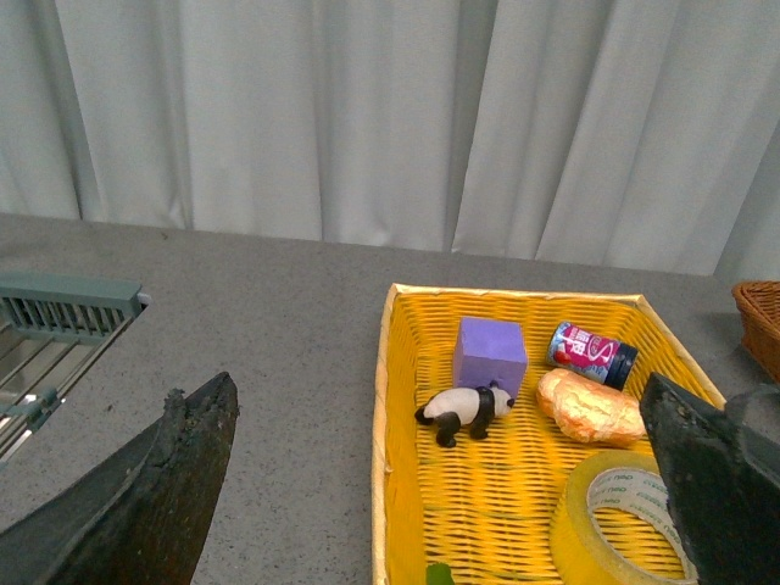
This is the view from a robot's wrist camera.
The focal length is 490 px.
(1) Looking at the image, is the tape situated on the gripper's left or right? Answer in a sentence.
Solution: It's right for the tape.
(2) The basket at (469, 506) is on the left or the right of the end effector? Answer in a sentence.
Solution: Pretty sure it's right.
(3) The basket at (469, 506) relative to the end effector axis, up/down, as seen from the wrist camera? Tell me briefly.
Solution: About 26.3 centimeters down.
(4) I'd like the distance from the camera to the tape. Tell me briefly.
Solution: 36.3 centimeters from the camera.
(5) Along the approach direction, how far is the basket at (469, 506) past the fingertips? Answer in a sentence.
Solution: I'd say 16.9 centimeters.
